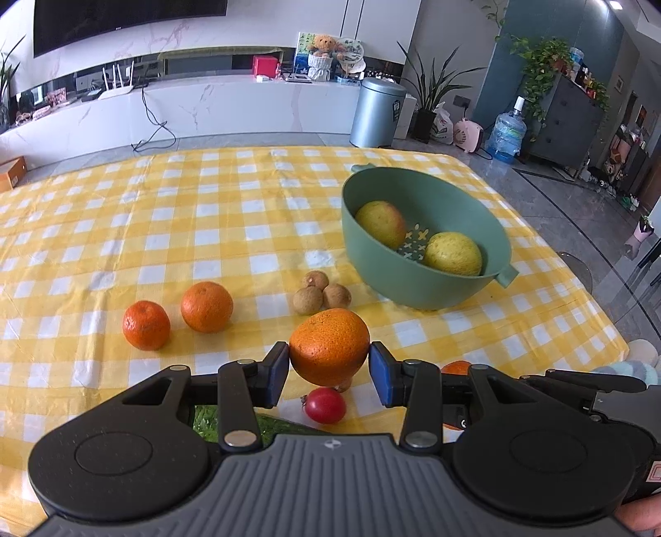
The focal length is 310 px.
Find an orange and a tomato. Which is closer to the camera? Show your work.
Orange: at (329, 347), depth ≈ 13.8 cm
Tomato: at (324, 405), depth ≈ 21.4 cm
Depths: 13.8 < 21.4
Closer to the camera: orange
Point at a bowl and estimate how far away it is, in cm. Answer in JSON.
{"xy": [432, 205], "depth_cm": 39.7}
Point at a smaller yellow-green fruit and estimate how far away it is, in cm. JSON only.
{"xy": [450, 252], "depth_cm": 31.7}
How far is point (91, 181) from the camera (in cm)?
39.4
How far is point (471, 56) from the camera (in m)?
1.735
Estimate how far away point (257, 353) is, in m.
0.256
